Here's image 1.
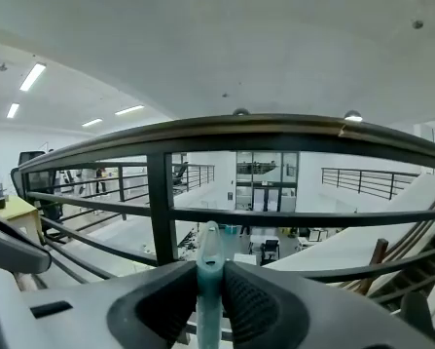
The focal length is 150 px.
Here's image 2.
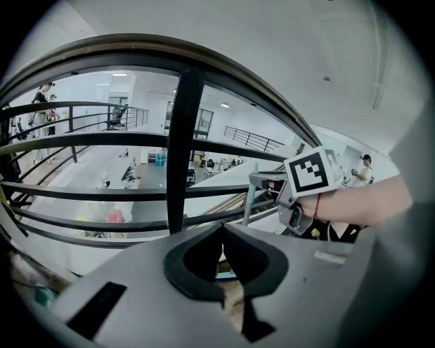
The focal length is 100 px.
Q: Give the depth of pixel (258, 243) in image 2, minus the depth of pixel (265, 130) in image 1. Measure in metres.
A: -0.235 m.
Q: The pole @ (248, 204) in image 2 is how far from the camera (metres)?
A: 0.308 m.
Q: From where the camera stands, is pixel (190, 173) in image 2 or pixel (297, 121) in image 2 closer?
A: Pixel (297, 121) in image 2.
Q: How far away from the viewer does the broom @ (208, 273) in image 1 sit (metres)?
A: 0.089 m.
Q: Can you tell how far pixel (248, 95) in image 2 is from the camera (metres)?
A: 0.240 m.
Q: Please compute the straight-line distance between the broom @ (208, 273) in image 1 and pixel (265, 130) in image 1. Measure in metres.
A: 0.285 m.
